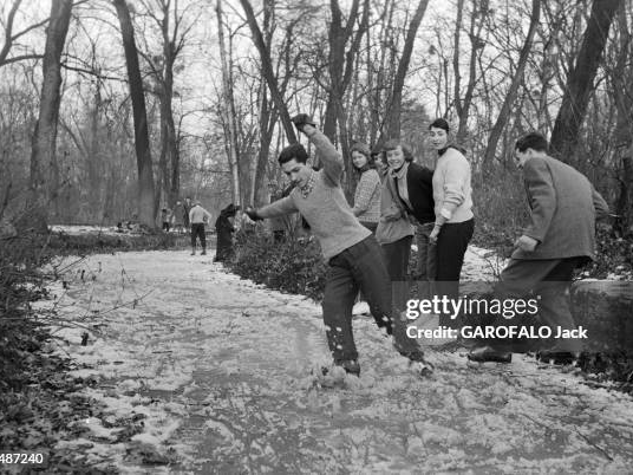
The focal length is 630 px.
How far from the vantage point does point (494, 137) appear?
1913 centimetres

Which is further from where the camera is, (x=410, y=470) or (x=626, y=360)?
(x=626, y=360)

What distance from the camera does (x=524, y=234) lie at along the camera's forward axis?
14.8ft

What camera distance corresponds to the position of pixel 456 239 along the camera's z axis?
5539mm

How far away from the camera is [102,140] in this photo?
52494 millimetres

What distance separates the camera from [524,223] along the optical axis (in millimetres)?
12797

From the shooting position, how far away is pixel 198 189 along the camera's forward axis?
7073cm

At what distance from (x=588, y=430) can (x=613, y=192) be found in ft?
23.9

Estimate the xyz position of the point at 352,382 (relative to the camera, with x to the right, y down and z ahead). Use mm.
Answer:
(261, 1048, 4570)

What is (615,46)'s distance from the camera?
851 cm

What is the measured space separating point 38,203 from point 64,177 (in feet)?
2.55

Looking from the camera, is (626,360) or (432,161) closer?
(626,360)

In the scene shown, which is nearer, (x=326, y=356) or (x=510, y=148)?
(x=326, y=356)

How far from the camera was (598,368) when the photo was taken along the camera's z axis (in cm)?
496

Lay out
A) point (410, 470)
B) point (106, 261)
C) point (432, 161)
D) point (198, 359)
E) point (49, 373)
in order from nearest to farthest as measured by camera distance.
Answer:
point (410, 470) < point (49, 373) < point (198, 359) < point (106, 261) < point (432, 161)

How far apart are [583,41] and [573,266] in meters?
6.52

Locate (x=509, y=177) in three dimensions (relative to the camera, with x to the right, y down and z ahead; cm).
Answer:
(458, -141, 1490)

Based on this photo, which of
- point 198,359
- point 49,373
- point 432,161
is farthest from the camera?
point 432,161

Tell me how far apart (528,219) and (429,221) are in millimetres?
7073

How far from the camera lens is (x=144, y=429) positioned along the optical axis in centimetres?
364

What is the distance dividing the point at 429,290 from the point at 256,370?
1844 millimetres

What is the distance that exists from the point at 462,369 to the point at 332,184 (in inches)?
72.7

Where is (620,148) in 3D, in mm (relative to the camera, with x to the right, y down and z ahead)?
(4299, -1261, 8858)
